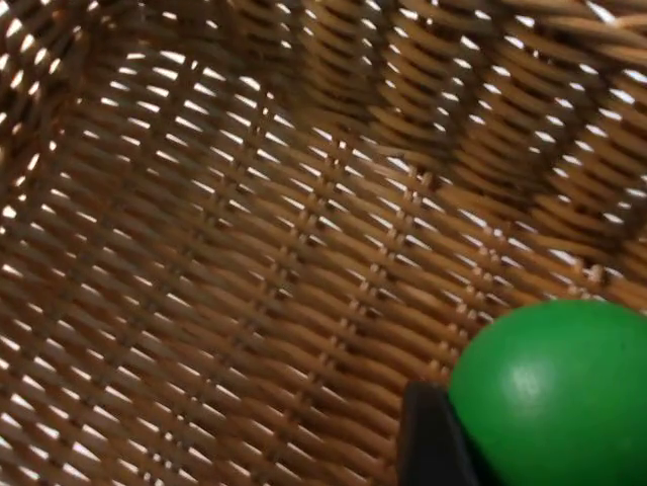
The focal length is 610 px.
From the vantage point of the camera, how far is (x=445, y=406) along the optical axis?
10.5 cm

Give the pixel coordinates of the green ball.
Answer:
[550, 389]

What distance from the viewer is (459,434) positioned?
0.10 m

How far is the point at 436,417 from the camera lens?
101mm

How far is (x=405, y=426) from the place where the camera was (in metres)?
0.10

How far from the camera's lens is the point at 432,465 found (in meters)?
0.09
